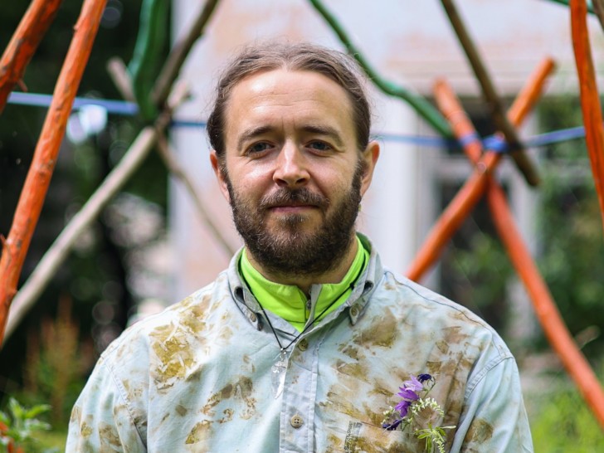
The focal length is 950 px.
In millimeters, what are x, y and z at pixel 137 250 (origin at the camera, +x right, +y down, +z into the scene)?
(-1940, 288, 11188)

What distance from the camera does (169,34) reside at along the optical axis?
33.7ft

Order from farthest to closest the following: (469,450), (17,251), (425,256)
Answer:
(425,256) → (17,251) → (469,450)

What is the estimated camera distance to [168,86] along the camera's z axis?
4.08 meters

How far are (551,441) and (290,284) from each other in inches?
111

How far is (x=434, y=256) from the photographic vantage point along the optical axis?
4008 mm

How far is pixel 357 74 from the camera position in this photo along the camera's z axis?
2.16 m

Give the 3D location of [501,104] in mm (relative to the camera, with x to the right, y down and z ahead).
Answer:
(809, -493, 3850)

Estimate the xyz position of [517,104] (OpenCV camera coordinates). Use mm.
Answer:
(970, -547, 4277)

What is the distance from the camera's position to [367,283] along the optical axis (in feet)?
6.50

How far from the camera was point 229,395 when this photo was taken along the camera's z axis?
1.88 m

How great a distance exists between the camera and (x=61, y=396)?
199 inches

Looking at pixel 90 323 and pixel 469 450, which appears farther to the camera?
pixel 90 323

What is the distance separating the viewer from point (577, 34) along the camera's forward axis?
7.60ft

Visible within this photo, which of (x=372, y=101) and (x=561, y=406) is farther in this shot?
(x=561, y=406)

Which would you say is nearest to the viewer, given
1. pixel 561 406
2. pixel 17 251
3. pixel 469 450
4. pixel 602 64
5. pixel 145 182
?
pixel 469 450

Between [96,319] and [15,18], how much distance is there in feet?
11.1

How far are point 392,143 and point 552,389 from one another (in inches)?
73.7

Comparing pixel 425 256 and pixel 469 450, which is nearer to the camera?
pixel 469 450

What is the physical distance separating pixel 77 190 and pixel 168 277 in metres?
2.25

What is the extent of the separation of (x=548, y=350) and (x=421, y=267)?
2.69 meters

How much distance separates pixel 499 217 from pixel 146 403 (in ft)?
7.92

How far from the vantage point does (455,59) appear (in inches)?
250
